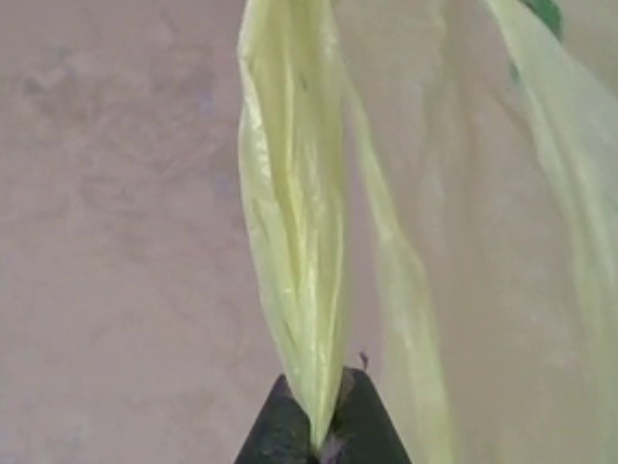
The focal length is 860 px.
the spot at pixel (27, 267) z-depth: 48.0 cm
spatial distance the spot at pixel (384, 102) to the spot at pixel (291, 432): 39.4 cm
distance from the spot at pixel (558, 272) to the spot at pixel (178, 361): 18.5 cm
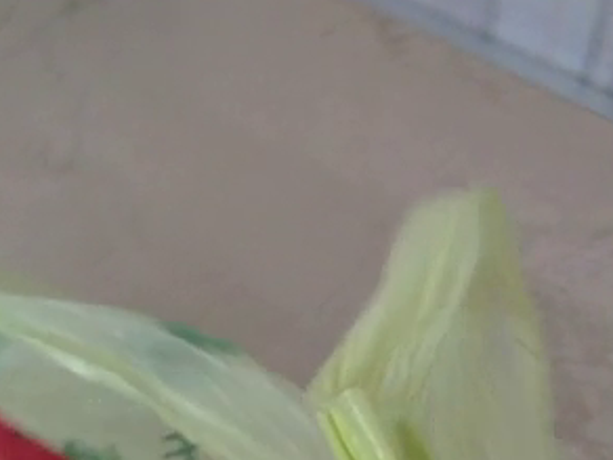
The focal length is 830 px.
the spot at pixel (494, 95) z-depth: 62.2 cm
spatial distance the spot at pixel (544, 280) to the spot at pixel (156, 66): 34.3 cm
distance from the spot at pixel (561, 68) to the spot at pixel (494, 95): 7.3 cm
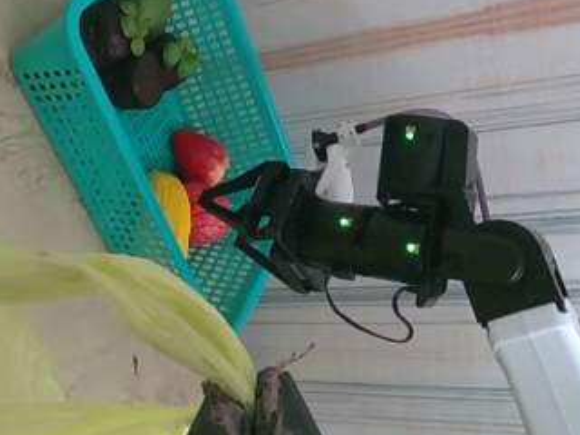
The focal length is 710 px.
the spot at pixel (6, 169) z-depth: 56.3 cm
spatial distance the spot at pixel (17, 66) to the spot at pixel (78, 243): 17.1 cm
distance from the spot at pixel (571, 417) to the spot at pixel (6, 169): 45.0 cm
